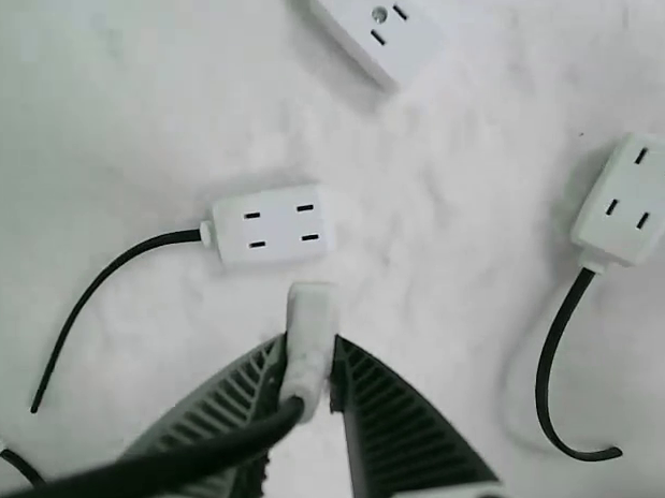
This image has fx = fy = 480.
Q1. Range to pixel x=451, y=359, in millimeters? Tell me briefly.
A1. Depth: 226 mm.

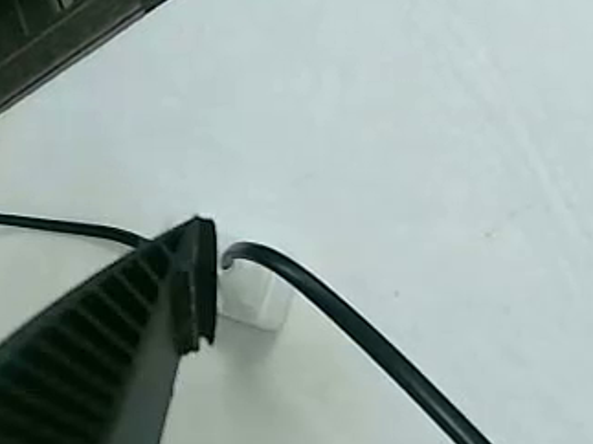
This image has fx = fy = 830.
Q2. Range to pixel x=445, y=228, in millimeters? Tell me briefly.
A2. Depth: 297 mm.

